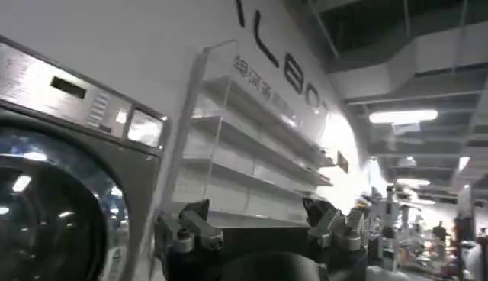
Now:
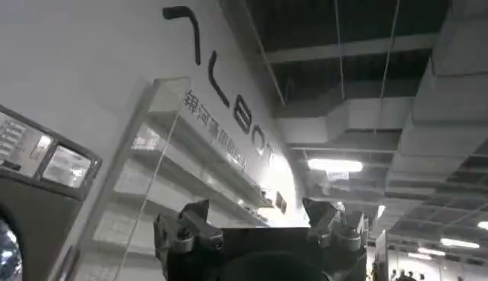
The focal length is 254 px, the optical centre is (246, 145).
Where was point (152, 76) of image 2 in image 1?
[200, 45]
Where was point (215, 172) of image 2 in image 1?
[272, 135]
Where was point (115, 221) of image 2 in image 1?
[188, 184]
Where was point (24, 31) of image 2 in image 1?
[89, 22]
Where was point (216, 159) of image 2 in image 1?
[272, 121]
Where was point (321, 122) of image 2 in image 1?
[382, 70]
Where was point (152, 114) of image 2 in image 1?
[206, 83]
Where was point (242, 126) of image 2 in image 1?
[295, 86]
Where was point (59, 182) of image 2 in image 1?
[141, 142]
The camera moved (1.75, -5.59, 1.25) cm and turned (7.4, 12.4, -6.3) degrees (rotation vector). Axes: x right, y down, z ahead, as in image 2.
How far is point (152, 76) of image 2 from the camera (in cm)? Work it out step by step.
Same point in image 1: (200, 45)
Lens distortion: small
Without the rotation = (200, 45) rotated by (-7.4, -12.4, 6.3) degrees = (153, 69)
Disparity in y = 69 - 76 = -7 px, too small to triangulate
Estimated depth ≈ 209.3 cm
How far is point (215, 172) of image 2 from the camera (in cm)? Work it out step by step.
Same point in image 1: (272, 135)
Lens distortion: small
Without the rotation = (272, 135) rotated by (-7.4, -12.4, 6.3) degrees = (216, 168)
Disparity in y = 168 - 172 = -4 px, too small to triangulate
Estimated depth ≈ 313.3 cm
